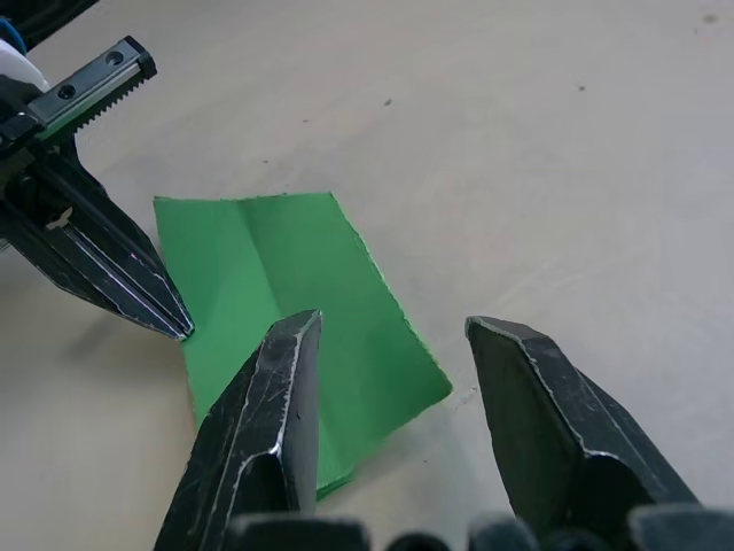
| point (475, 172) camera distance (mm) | 176 |
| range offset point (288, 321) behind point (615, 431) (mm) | 25 |
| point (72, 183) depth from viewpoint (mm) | 152 |
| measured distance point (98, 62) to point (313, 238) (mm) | 92 |
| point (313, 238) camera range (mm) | 169 |
